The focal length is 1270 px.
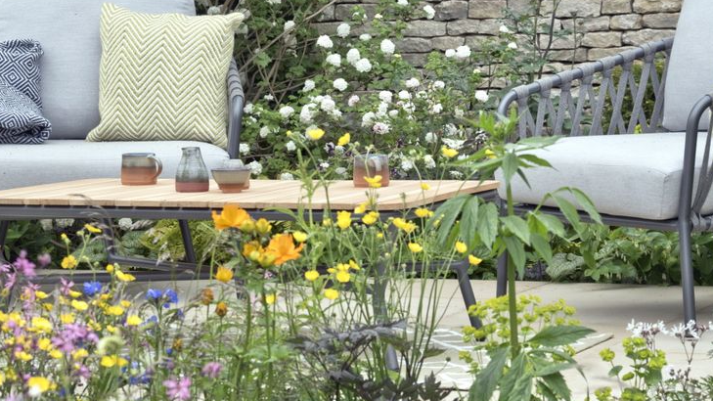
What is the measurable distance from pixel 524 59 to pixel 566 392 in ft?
13.2

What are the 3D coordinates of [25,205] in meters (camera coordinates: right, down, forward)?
(-0.86, 0.01, 3.31)

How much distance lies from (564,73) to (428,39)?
1.97 meters

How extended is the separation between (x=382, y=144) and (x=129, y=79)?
1190 mm

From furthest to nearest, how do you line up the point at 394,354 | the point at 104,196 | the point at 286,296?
the point at 104,196, the point at 394,354, the point at 286,296

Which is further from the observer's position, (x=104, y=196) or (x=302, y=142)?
(x=104, y=196)

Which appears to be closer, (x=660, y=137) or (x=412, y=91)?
(x=660, y=137)

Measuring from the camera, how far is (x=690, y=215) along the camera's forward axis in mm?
3350

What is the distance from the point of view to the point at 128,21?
181 inches

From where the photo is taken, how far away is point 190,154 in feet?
11.0

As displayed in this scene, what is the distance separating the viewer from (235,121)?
4262 mm

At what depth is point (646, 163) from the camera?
336 centimetres

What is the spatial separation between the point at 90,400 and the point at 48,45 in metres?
3.31

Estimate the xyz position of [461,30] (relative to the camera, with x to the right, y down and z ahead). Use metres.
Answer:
(0.49, -0.79, 5.95)

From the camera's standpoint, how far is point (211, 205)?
2.96m

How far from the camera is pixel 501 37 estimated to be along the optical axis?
567cm

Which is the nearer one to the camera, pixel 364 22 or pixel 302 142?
pixel 302 142

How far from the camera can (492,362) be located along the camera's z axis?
1623mm

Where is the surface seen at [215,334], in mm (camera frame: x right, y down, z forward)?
(-195, 186, 1760)

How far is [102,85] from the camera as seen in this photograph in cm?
457

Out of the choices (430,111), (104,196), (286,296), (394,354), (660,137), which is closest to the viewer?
(286,296)

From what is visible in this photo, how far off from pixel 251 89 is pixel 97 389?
4236 mm

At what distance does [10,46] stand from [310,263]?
2.83m
